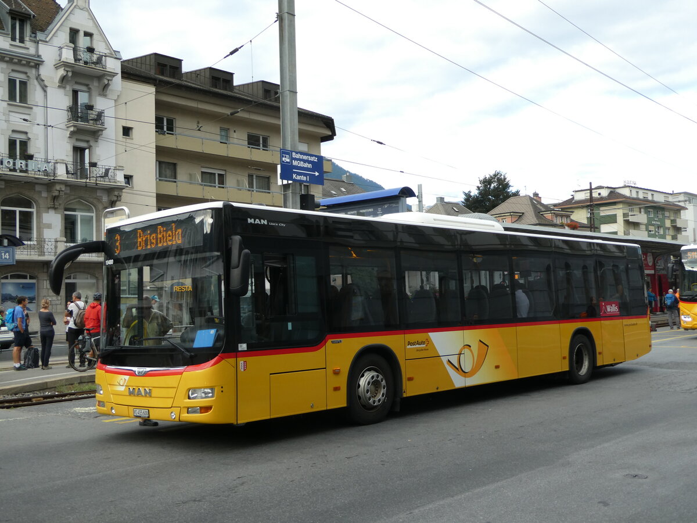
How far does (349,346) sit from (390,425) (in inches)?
49.0

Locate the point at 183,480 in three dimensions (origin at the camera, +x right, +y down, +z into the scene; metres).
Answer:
(-1.51, 2.00, 6.43)

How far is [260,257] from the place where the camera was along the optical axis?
26.5 feet

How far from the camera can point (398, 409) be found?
31.7 feet

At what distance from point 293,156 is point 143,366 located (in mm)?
6909

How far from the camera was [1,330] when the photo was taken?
2436cm

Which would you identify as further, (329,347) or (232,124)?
(232,124)

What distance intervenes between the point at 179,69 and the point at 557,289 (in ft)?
129

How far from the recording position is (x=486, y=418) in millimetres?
9664

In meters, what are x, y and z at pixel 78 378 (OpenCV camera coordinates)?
(-5.39, 2.33, 14.02)

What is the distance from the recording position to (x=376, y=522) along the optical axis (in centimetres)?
502

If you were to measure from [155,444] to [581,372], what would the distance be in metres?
8.34

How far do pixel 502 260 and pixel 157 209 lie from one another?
32799mm

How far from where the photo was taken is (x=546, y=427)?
28.8 ft

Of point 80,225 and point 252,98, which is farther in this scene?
point 252,98

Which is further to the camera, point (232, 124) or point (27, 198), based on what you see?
point (232, 124)

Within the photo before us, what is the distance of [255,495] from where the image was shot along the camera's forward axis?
5816 mm

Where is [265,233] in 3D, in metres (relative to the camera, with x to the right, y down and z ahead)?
(-0.96, -0.33, 8.18)

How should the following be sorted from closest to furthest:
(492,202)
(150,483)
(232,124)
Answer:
(150,483)
(232,124)
(492,202)

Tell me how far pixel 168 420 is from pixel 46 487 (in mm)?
1609

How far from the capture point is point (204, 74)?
4762cm

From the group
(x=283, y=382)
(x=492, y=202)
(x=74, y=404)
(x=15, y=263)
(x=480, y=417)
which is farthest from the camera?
(x=492, y=202)

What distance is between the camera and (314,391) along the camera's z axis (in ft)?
27.7
